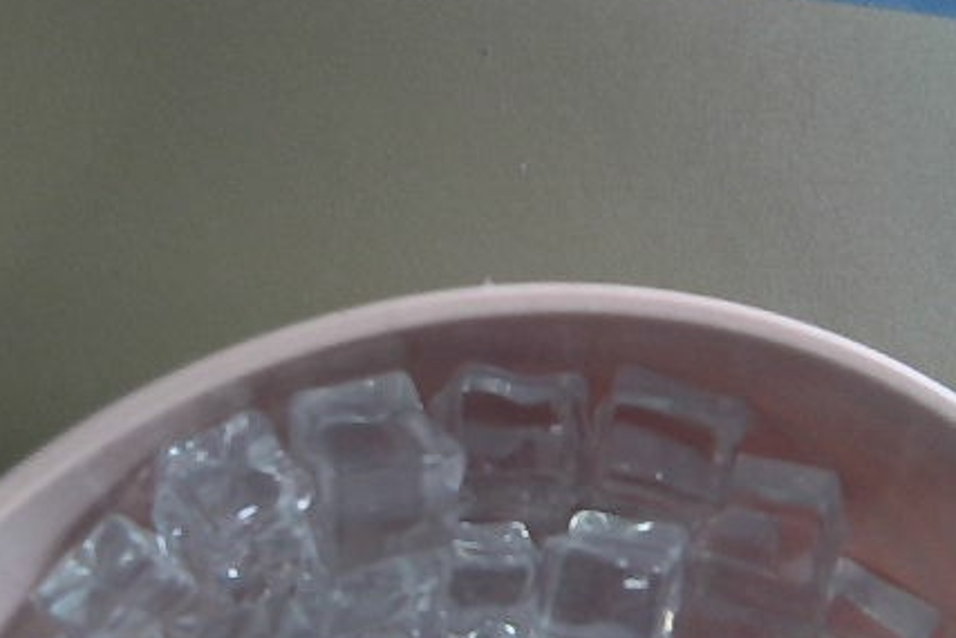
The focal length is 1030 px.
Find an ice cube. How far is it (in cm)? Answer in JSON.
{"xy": [518, 424], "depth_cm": 17.4}
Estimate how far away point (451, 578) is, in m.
0.170
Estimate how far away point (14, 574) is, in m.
0.152
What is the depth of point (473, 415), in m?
0.173
